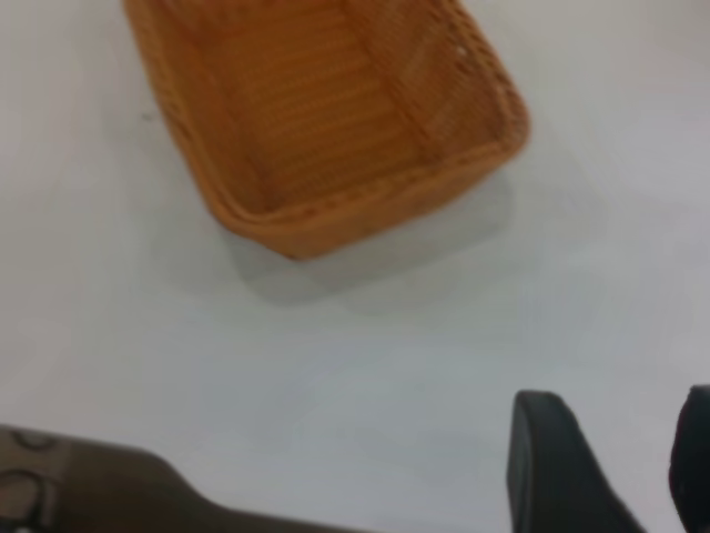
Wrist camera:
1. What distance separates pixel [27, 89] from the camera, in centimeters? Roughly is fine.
51 centimeters
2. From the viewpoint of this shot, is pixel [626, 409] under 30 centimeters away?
No
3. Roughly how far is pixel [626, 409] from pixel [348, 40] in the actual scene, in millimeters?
328 millimeters
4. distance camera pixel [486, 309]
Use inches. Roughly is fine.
17 inches
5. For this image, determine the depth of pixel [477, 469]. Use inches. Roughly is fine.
16 inches
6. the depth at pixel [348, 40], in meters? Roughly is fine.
0.52 meters
